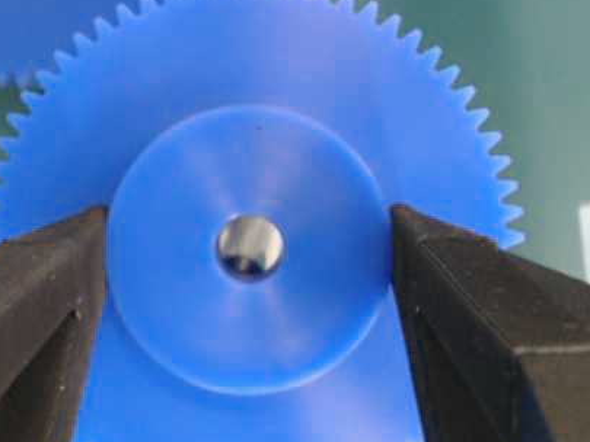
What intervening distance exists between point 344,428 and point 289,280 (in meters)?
0.027

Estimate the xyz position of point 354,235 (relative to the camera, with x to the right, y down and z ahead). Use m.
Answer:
(0.009, 0.002, 0.147)

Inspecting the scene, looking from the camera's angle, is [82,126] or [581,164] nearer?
[82,126]

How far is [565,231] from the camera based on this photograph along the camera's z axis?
21.6 centimetres

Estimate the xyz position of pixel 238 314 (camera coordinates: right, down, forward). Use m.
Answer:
(-0.009, 0.015, 0.149)

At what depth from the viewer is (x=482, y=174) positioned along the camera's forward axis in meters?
0.157

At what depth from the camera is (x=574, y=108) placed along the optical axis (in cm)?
21.4

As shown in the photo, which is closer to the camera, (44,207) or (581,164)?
(44,207)

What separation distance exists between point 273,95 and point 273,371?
4.5cm

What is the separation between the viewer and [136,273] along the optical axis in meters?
0.148

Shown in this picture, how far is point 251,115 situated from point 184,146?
12 mm

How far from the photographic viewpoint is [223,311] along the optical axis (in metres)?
0.149

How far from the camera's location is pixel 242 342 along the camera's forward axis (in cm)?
14.9

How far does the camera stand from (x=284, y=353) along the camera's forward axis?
0.149 m

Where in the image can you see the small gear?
(248,244)

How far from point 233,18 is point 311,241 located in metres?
0.039

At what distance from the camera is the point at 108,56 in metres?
0.153
